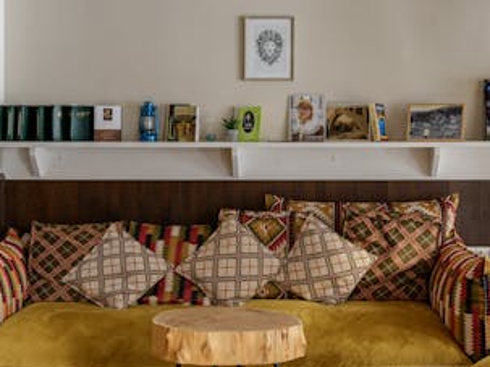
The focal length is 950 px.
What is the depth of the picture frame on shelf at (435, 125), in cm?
561.3
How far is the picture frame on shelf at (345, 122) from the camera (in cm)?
562.5
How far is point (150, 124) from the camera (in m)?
5.55
